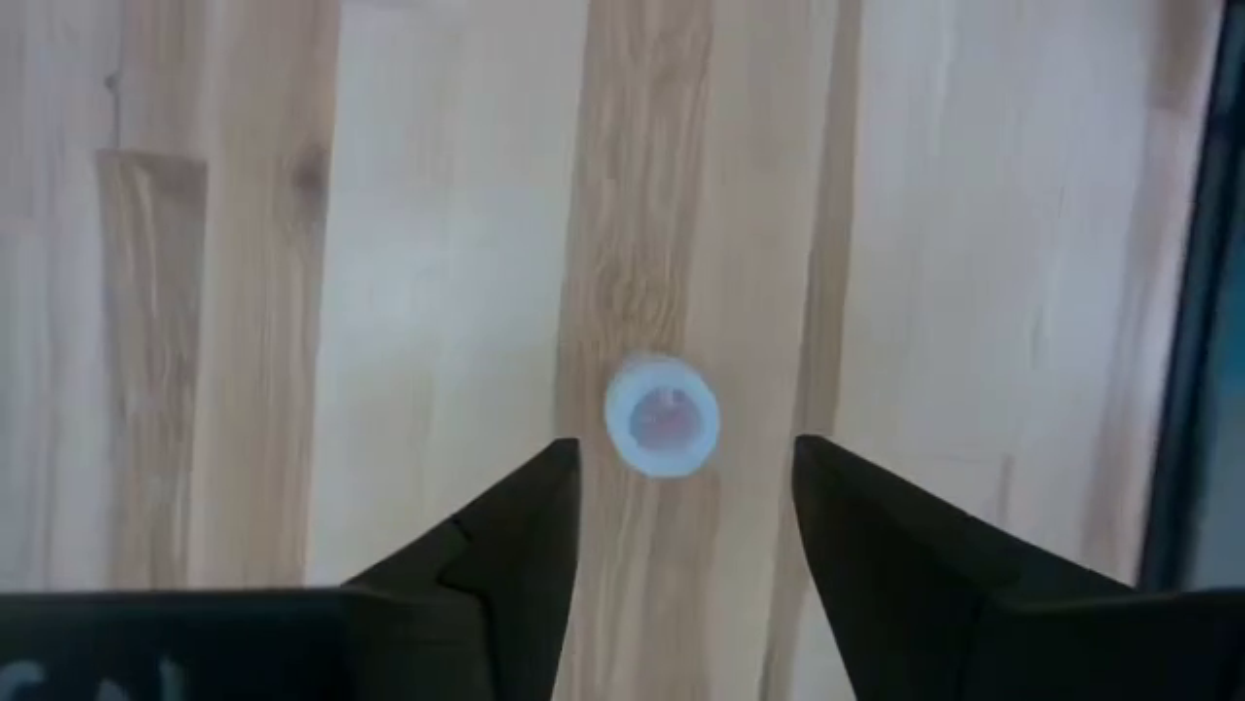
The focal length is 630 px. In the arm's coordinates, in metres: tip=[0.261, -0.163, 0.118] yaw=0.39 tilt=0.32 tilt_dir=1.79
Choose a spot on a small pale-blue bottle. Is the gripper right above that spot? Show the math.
Small pale-blue bottle: pixel (662, 413)
Going straight down, the gripper lands at: (647, 409)
Gap right in the image ≈ 0.005 m
Gap up in the image ≈ -0.001 m
Image right, in the arm's axes = (cos(yaw), sin(yaw)) = (cos(0.39), sin(0.39)) = (0.925, 0.380)
Image up, in the arm's axes = (-sin(yaw), cos(yaw)) = (-0.380, 0.925)
Move = gap right × image right + gap up × image up = 0.005 × (0.925, 0.380) + (-0.001) × (-0.380, 0.925) = (0.005, 0.001) m
New position = tip + move = (0.261, -0.163) + (0.005, 0.001) = (0.266, -0.162) m
Length of the move = √(0.005² + 0.001²) = 0.005 m
Lined up (within 0.02 m)? 0.005 < 0.02, so yes
